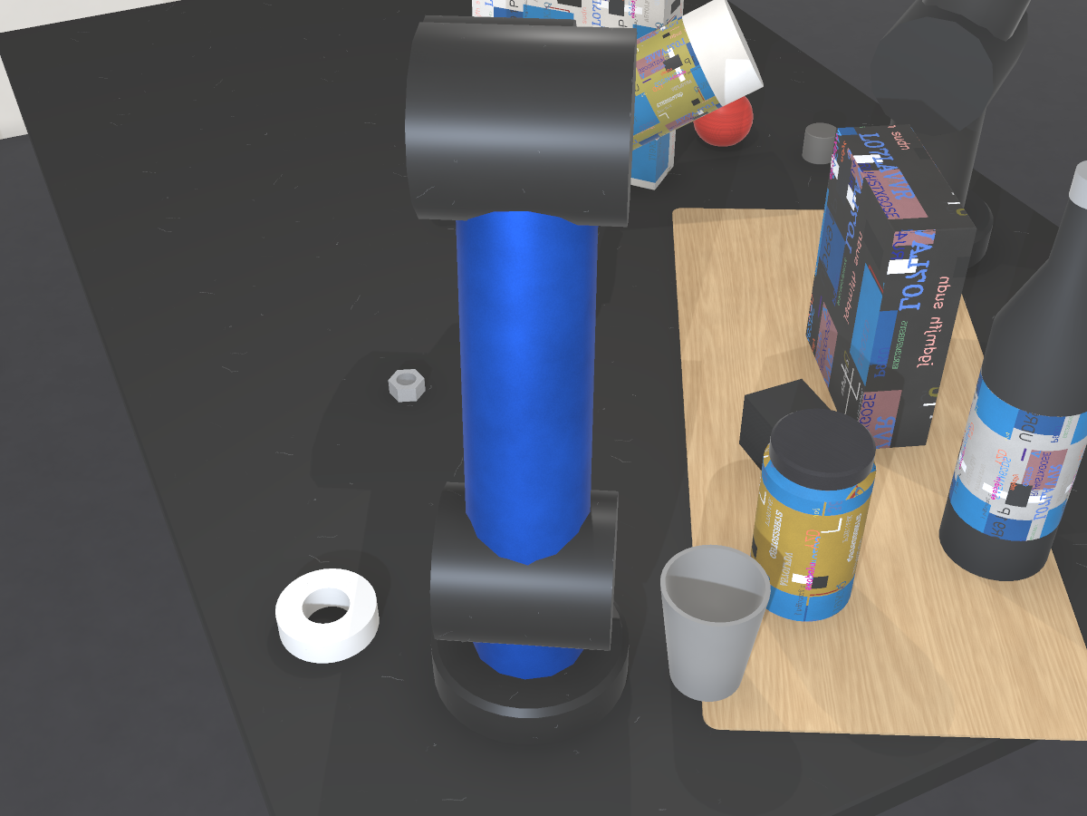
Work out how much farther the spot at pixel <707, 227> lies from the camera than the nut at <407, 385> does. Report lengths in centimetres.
Approx. 20.3 centimetres.
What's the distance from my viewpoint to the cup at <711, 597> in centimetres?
Approx. 84.7 centimetres.
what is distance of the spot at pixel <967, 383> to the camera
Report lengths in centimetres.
Approx. 108.4 centimetres.
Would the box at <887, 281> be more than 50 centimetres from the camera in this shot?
Yes.
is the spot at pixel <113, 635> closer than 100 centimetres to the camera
No.
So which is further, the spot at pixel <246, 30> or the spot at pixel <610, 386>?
The spot at pixel <246, 30>.
